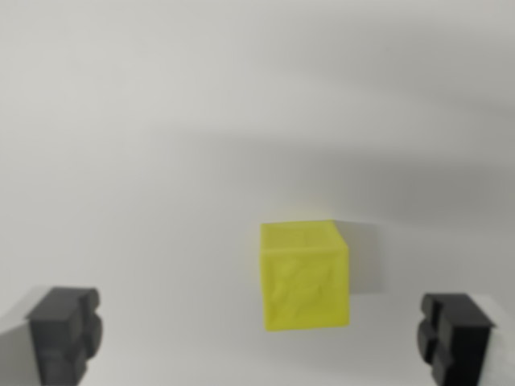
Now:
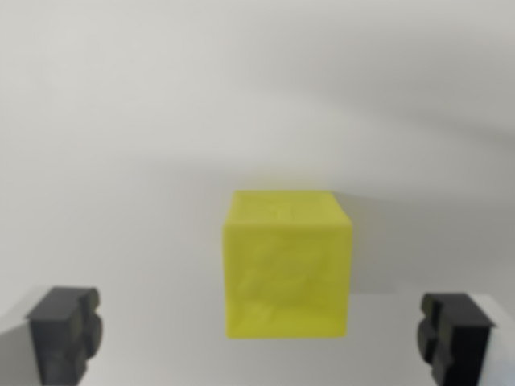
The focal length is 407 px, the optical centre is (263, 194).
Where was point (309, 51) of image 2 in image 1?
[310, 123]
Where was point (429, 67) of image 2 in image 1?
[397, 129]
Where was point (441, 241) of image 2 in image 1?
[417, 252]
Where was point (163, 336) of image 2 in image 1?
[213, 335]
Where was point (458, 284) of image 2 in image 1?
[432, 283]
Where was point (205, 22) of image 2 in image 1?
[235, 108]
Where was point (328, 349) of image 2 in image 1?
[338, 338]
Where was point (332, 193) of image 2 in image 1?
[333, 221]
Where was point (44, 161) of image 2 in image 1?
[122, 211]
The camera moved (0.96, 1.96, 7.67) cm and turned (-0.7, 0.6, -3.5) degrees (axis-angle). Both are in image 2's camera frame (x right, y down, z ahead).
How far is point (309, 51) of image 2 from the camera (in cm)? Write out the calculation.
Match in image 1: (310, 123)
Lens distortion: small
Without the rotation = (310, 123) rotated by (0.7, -0.6, 3.5) degrees = (310, 121)
Disparity in y = 121 - 51 = 70 px
Pixels from centre = 121 - 194 = -73 px
Depth = (focal length × move down - pixels from centre × move ahead) / disparity = (407 × 1.96 - (-73) × 7.67) / 70 = (797.72 - (-559.91)) / 70 = 1357.63 / 70 = 19.4 cm
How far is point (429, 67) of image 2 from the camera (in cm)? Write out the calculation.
Match in image 1: (397, 129)
Lens distortion: small
Without the rotation = (397, 129) rotated by (0.7, -0.6, 3.5) degrees = (396, 132)
Disparity in y = 132 - 67 = 65 px
Pixels from centre = 132 - 194 = -62 px
Depth = (focal length × move down - pixels from centre × move ahead) / disparity = (407 × 1.96 - (-62) × 7.67) / 65 = (797.72 - (-475.54)) / 65 = 1273.26 / 65 = 19.6 cm
